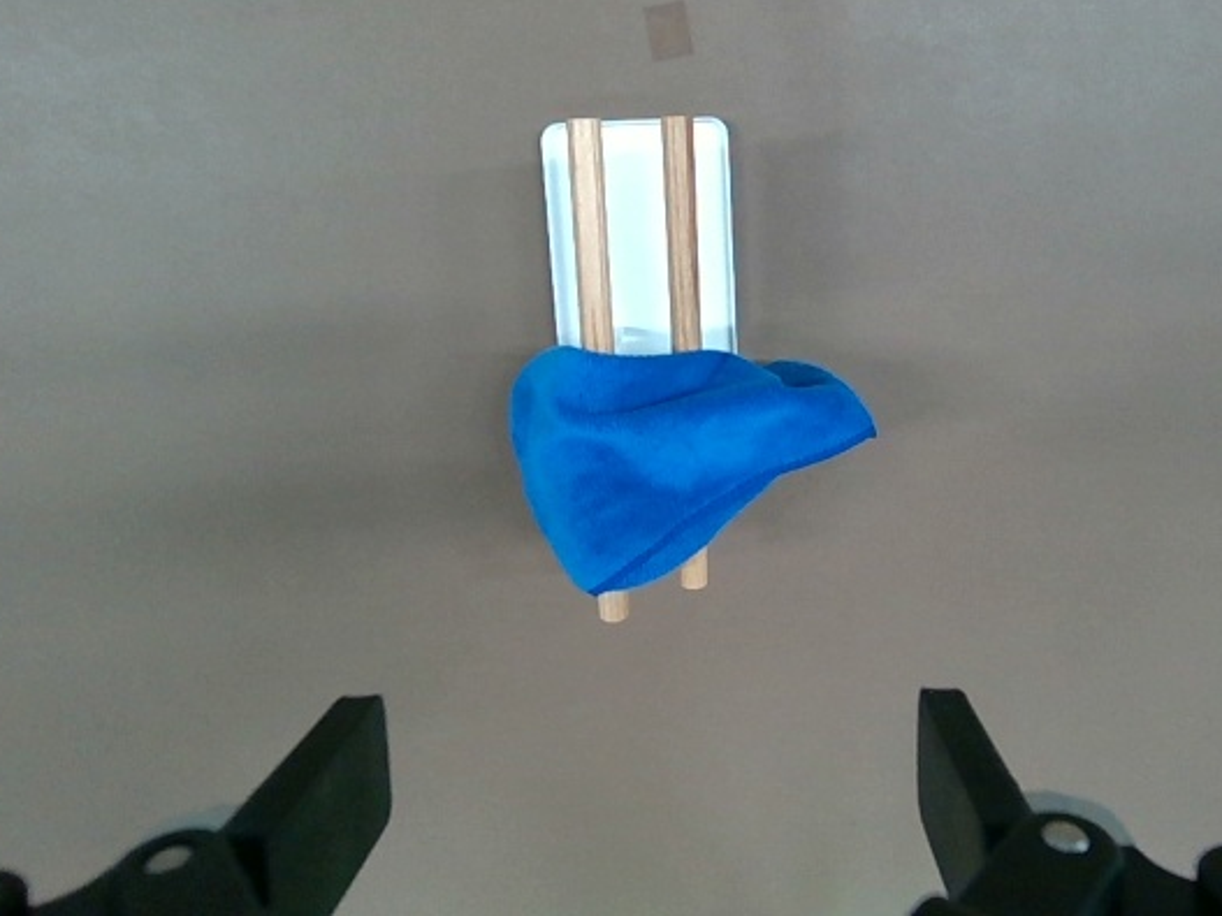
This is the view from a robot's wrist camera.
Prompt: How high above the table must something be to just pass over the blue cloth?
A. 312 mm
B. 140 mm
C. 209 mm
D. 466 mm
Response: B

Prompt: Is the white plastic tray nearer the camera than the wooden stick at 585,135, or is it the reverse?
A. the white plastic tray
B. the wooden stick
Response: B

